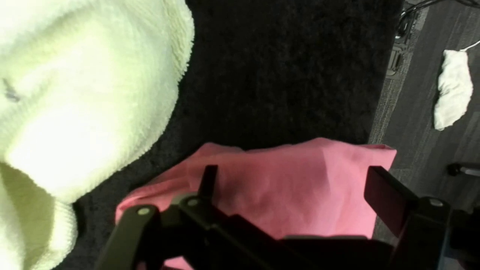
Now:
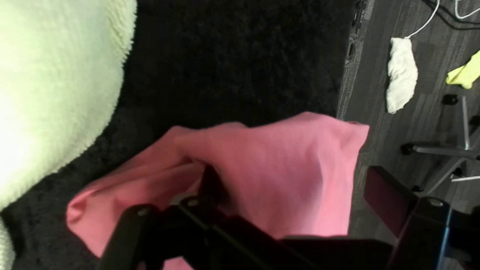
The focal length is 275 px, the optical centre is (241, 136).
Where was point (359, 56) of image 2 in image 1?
[407, 67]
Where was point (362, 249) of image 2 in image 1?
on the gripper
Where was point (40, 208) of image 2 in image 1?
[101, 197]
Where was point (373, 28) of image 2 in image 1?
[424, 39]
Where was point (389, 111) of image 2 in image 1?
[436, 127]
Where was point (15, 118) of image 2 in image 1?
[99, 128]
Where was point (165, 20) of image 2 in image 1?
[216, 46]
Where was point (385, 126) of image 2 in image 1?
[431, 142]
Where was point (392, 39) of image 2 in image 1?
[445, 51]
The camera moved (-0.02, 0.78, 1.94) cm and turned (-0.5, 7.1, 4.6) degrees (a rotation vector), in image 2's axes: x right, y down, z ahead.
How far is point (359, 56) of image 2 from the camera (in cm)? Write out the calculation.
In image 1: (407, 67)
Lens distortion: small
With the camera's turn undone = (407, 67) rotated by (0.5, -7.1, -4.6) degrees = (358, 58)
Disparity in y = 58 - 56 = 2 px, too small to triangulate
Estimated depth ≈ 136.3 cm
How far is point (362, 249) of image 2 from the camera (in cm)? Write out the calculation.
In image 1: it moves with the camera, so can't triangulate
Estimated depth ≈ 9.0 cm
